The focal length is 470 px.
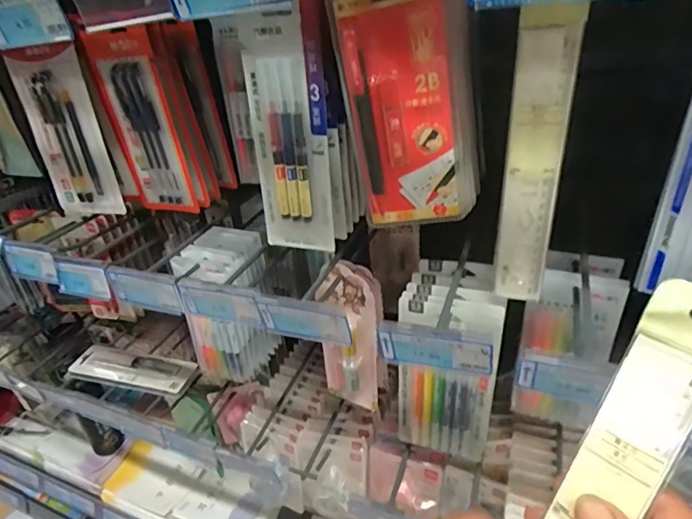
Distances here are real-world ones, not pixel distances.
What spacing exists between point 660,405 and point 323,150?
27.5 cm

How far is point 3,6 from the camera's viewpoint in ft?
1.161

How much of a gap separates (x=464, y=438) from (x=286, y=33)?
41.8cm

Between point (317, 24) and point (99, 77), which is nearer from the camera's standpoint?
point (317, 24)

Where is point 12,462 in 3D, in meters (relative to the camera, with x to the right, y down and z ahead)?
(-0.787, 0.479, 1.060)

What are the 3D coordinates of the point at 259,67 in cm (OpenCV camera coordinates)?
(-6.7, -14.7, 35.8)

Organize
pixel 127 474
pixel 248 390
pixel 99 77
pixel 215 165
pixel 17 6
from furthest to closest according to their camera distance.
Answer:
pixel 127 474, pixel 248 390, pixel 215 165, pixel 99 77, pixel 17 6

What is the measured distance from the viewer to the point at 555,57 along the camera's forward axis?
32.4 cm

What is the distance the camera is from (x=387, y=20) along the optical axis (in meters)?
0.320

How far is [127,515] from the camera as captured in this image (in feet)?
2.968

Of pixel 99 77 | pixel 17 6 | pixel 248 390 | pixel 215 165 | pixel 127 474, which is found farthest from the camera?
pixel 127 474

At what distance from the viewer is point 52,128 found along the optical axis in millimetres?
499

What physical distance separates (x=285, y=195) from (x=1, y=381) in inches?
25.81

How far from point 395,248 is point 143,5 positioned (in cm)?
43.9

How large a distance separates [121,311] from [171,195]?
323 mm

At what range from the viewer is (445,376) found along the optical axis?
465 millimetres

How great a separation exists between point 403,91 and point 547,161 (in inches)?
4.64

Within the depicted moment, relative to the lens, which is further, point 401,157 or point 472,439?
point 472,439

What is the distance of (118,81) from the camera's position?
1.470 feet

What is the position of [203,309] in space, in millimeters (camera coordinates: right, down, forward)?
(-140, 48, 452)

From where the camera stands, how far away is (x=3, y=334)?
0.831 meters

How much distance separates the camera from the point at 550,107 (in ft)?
1.117

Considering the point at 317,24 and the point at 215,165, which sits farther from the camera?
the point at 215,165
